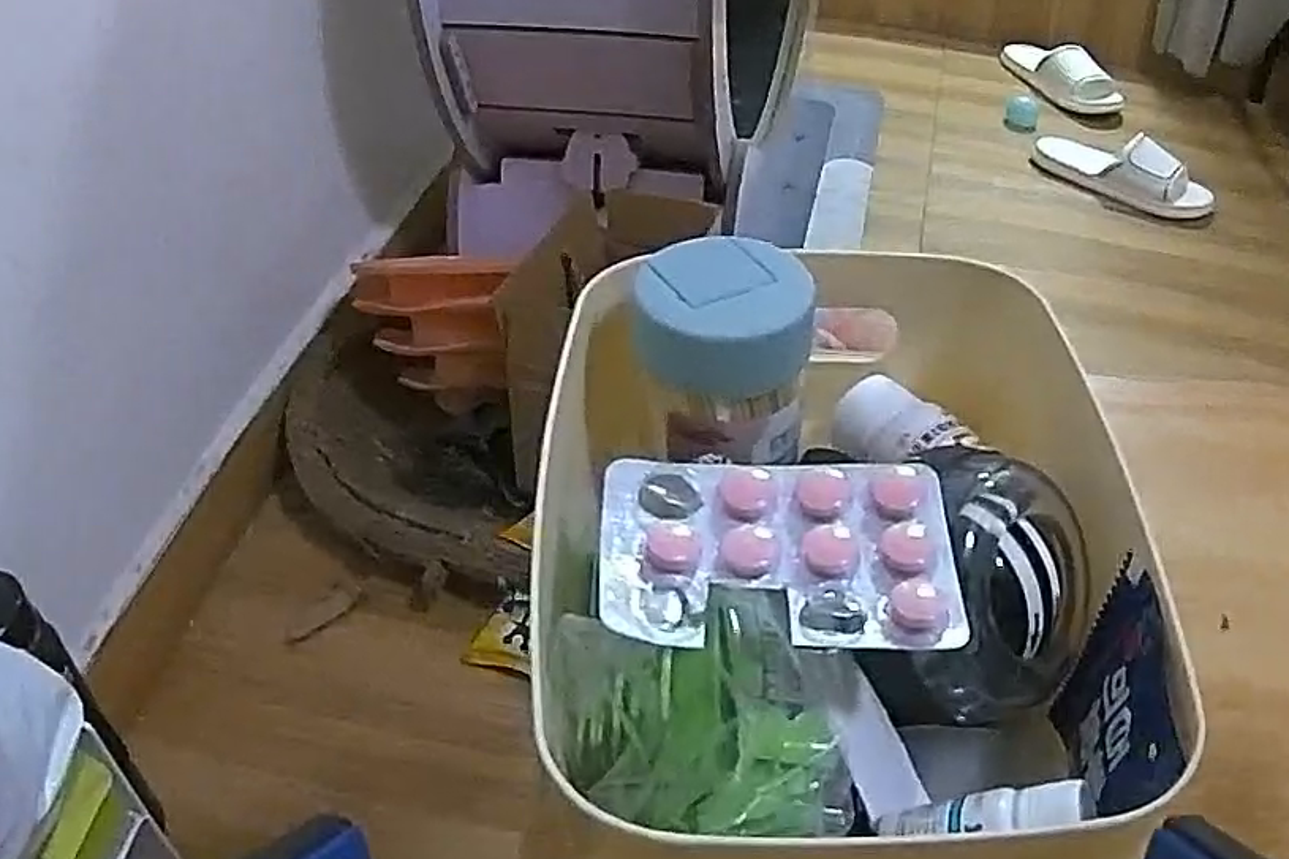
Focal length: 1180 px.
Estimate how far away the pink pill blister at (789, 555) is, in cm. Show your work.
Real size ≈ 7.8 cm
Endpoints: (598, 552), (951, 558)
Apparent size = √((951 − 598)² + (558 − 552)²) = 353 px
Depth = focal length × real size / apparent size = 1180 × 7.8 / 353 = 26.1 cm
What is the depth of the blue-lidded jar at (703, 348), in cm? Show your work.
Real size ≈ 4.6 cm
Endpoints: (634, 346), (810, 352)
Apparent size = √((810 − 634)² + (352 − 346)²) = 176 px
Depth = focal length × real size / apparent size = 1180 × 4.6 / 176 = 30.8 cm
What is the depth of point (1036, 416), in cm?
33.3
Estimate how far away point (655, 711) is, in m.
0.257
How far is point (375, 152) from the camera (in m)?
1.180
